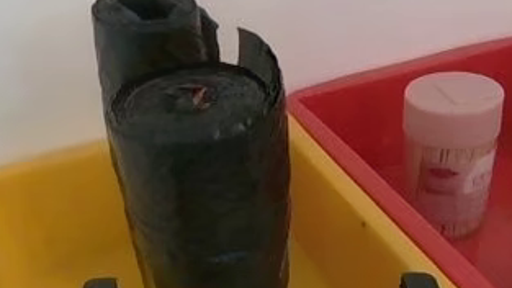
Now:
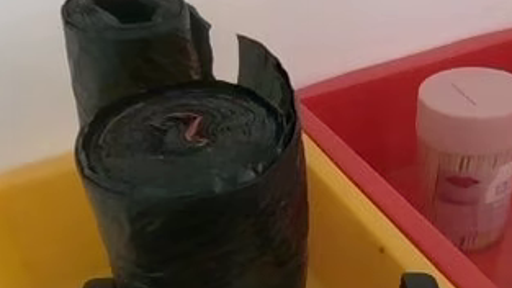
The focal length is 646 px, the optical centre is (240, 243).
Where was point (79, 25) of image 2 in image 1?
[106, 20]
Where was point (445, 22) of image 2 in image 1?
[432, 32]
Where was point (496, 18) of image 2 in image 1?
[479, 30]
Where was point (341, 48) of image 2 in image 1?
[336, 53]
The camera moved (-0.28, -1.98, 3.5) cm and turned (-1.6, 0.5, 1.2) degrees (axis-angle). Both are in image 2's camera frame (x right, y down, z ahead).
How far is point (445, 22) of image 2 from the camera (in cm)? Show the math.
Same point in image 1: (432, 32)
Lens distortion: small
With the camera's turn undone = (432, 32) rotated by (1.6, -0.5, -1.2) degrees = (423, 8)
Shift in x = 423 − 445 = -22 px
Pixels from centre = 423 − 240 = 183 px
Depth = (focal length × move right − pixels from centre × move ahead) / shift = (646 × (-0.28) − 183 × 3.5) / (-22) = (-180.88 − 640.5) / (-22) = -821.38 / (-22) = 37.3 cm
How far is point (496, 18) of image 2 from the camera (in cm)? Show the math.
Same point in image 1: (479, 30)
Lens distortion: small
With the camera's turn undone = (479, 30) rotated by (1.6, -0.5, -1.2) degrees = (470, 6)
Shift in x = 470 − 496 = -26 px
Pixels from centre = 470 − 240 = 230 px
Depth = (focal length × move right − pixels from centre × move ahead) / shift = (646 × (-0.28) − 230 × 3.5) / (-26) = (-180.88 − 805) / (-26) = -985.88 / (-26) = 37.9 cm
